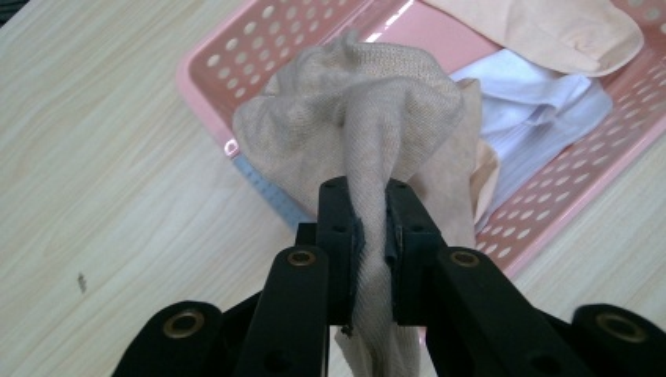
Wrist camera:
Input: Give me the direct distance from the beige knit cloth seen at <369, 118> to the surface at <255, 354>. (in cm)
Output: 7.4
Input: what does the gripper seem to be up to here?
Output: it seems to be picking up or putting down a piece of fabric at a basket.
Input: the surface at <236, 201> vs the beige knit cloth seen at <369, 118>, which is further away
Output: surface at <236, 201>
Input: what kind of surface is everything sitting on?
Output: it's a pale surface with a light wood grain look.
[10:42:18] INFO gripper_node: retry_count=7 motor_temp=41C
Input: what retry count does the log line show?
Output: the log line shows a retry count of 7.
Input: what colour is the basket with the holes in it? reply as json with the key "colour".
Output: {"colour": "pink"}
